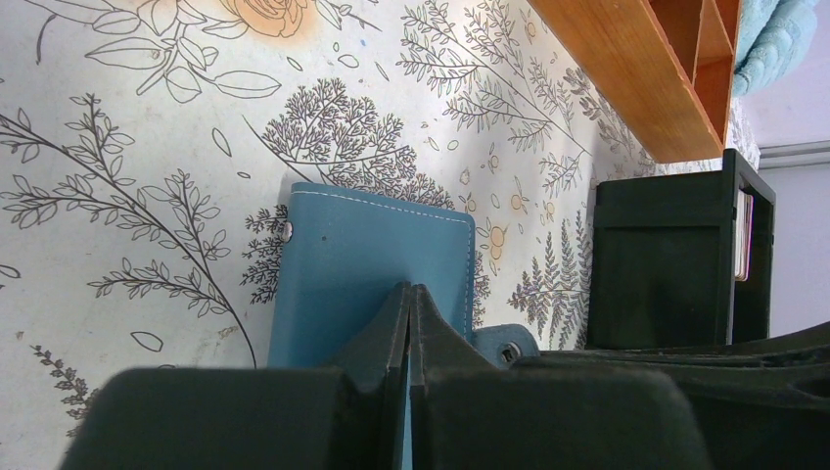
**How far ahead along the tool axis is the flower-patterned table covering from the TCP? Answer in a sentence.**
The along-axis distance from the fingertips to the flower-patterned table covering works out to 2.3 cm.

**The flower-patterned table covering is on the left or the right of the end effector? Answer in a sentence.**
To line up with the flower-patterned table covering, the gripper must shift left.

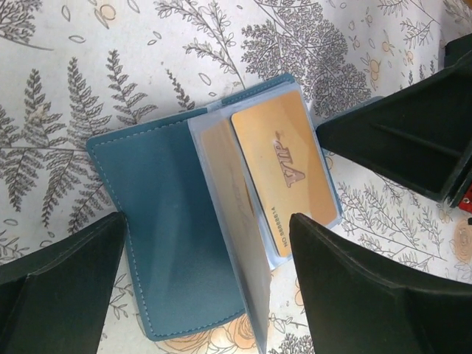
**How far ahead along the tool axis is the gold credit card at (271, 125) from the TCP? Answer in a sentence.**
The along-axis distance from the fingertips to the gold credit card at (271, 125) works out to 5.7 cm.

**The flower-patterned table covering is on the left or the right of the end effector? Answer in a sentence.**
To line up with the flower-patterned table covering, the gripper must shift left.

